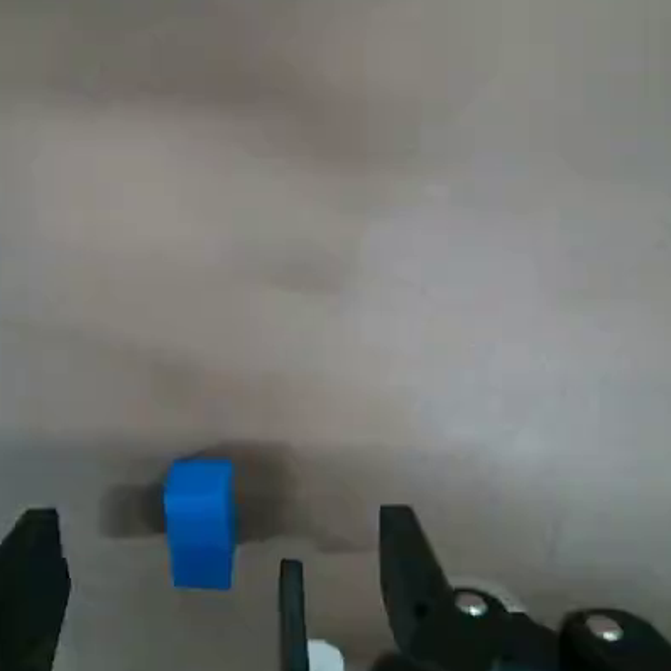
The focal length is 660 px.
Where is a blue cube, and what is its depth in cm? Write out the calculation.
Position in the image: (200, 511)
Edge pixels: (199, 460), (199, 587)
Span in pixels = 587 - 460 = 127 px
Physical span ≈ 3.9 cm
Distance from the camera = focal length × physical span / span in pixels = 660 × 3.9 / 127 = 20.3 cm
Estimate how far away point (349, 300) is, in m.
0.199
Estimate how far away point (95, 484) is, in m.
0.225
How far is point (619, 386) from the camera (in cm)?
20.7
